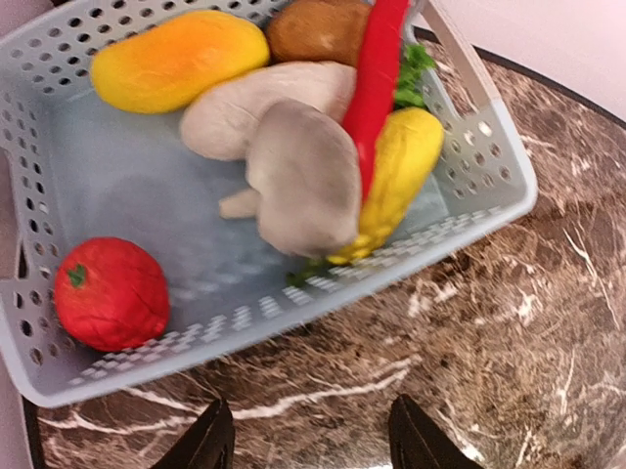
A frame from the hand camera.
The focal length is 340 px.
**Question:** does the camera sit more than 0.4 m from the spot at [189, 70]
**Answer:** nope

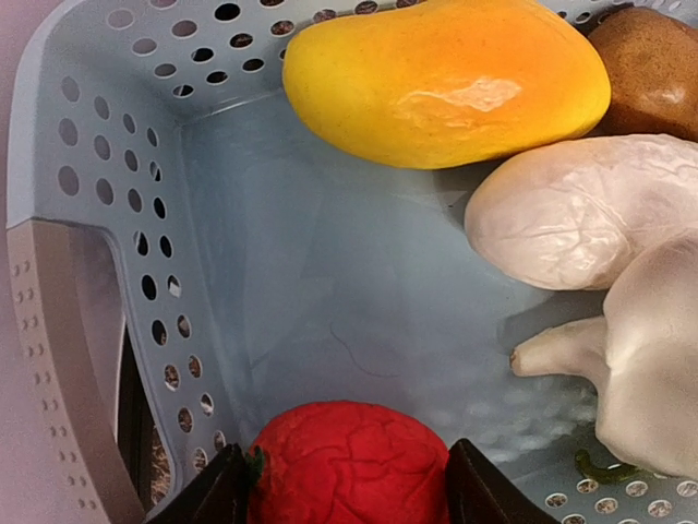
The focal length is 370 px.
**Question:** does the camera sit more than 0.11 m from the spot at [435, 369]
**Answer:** yep

